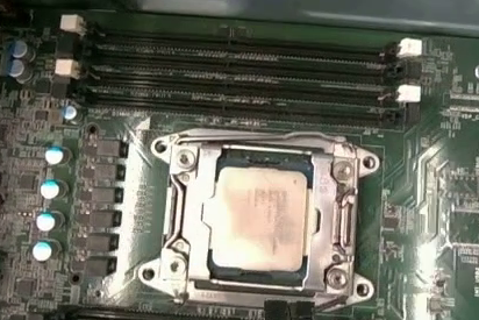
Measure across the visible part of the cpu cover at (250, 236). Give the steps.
True size ≈ 7.5 cm
Endpoints: (247, 305), (256, 131)
Size in the image = √((256 − 247)² + (305 − 131)²) = 174 px
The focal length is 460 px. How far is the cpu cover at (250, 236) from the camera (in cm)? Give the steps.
Distance = focal length × true size ÷ size in the image = 460 × 7.5 ÷ 174 = 19.8 cm
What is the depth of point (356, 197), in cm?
20.2
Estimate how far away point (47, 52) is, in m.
0.21
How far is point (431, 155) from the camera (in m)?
0.21
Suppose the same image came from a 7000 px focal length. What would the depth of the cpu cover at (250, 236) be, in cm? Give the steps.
Distance = focal length × true size ÷ size in the image = 7000 × 7.5 ÷ 174 = 301.7 cm
